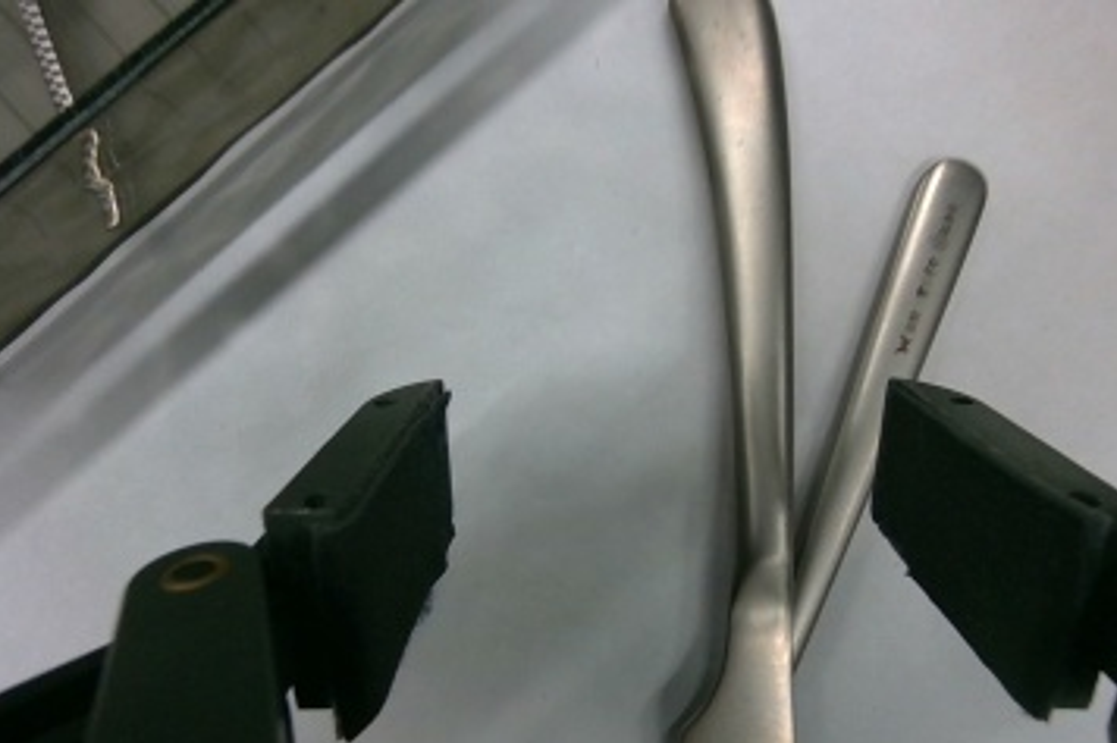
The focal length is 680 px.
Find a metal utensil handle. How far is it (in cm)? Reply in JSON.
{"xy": [939, 227], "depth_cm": 12.8}
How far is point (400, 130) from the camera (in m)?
0.125
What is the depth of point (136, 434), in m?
0.123
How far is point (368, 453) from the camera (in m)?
0.076
